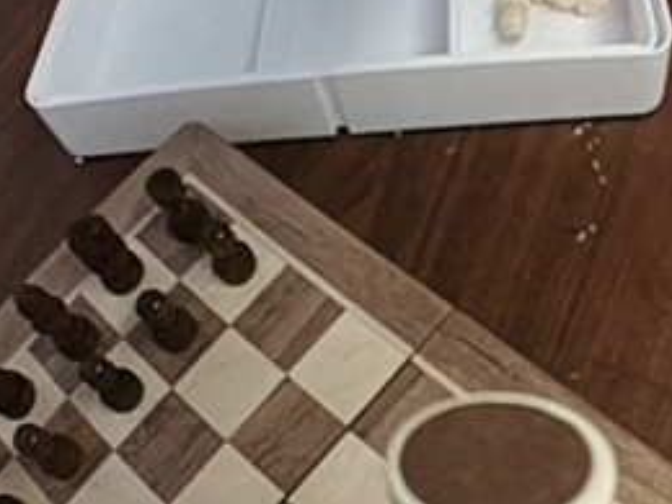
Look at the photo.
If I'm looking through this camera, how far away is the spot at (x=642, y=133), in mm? Looks like 336 mm.
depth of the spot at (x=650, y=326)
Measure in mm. Its depth is about 298 mm.
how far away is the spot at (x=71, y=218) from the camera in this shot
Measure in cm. I'd say 38.2 cm.
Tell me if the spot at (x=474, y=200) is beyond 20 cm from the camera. yes
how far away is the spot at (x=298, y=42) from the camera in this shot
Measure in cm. The spot at (x=298, y=42) sits about 39.6 cm away.
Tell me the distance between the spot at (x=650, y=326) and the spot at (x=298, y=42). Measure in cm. roughly 20.5 cm
